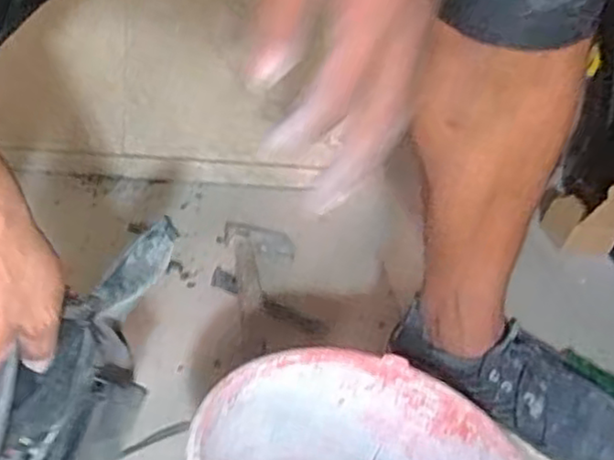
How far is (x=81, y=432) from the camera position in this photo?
468 millimetres

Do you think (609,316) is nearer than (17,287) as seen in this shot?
No

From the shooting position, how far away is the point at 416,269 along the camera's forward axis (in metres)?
1.10

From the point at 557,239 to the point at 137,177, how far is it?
2.277 feet

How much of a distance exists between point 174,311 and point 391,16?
2.322 feet

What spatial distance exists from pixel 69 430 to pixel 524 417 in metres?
0.46

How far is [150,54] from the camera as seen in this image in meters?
1.13

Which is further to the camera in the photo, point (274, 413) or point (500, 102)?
point (274, 413)

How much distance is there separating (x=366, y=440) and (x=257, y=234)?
0.49m

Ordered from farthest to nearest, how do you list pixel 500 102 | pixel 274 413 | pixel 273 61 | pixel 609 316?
pixel 609 316 > pixel 274 413 > pixel 500 102 > pixel 273 61

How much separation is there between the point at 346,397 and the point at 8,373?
1.216ft

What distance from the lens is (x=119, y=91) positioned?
44.93 inches

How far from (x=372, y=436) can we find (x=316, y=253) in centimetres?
49.8

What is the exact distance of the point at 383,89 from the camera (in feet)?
1.20

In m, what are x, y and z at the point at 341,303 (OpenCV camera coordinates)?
(0.051, 0.118, 1.086)

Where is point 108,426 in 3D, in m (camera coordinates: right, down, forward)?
(-0.150, 0.149, 0.485)

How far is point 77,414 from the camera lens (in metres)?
0.47

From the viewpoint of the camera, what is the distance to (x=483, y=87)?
567 millimetres

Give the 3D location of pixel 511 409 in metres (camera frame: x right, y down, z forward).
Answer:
(0.200, 0.181, 0.701)

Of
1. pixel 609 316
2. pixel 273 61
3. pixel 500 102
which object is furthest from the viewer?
pixel 609 316

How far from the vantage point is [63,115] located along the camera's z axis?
3.691 ft

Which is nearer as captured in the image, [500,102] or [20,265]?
[20,265]

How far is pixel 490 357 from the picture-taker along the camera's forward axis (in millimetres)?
713
